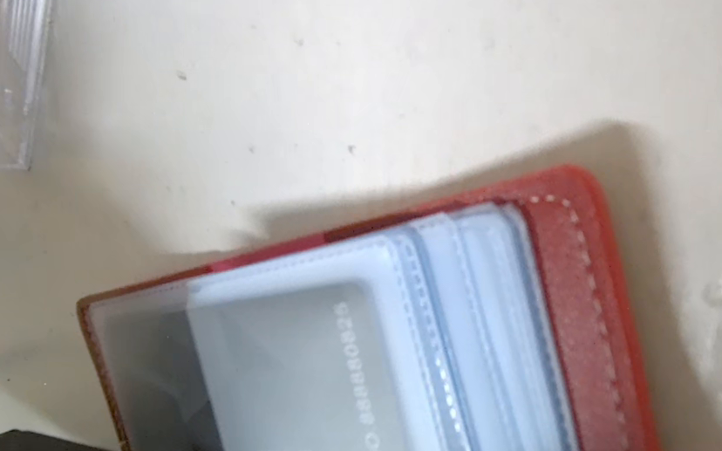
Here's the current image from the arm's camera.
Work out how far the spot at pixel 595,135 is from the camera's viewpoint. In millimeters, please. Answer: Approx. 72 millimeters
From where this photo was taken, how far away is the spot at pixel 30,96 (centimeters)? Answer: Approx. 17.6 centimeters
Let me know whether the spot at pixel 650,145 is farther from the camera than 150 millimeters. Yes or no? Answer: No
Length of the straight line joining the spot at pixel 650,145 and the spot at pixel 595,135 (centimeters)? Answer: Approx. 0.7 centimeters
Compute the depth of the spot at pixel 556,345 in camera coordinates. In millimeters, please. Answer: Approx. 77 millimeters
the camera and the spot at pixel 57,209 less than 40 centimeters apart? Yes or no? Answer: Yes
